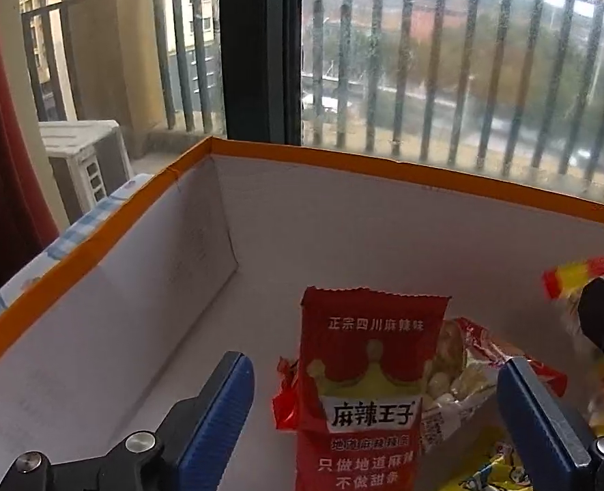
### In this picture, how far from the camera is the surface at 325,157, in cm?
around 24.3 centimeters

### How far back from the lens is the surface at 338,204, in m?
around 0.257 meters

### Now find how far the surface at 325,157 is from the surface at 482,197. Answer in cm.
around 9.3 centimeters

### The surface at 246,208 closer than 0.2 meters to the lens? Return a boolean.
false

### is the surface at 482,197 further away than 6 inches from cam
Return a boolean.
true

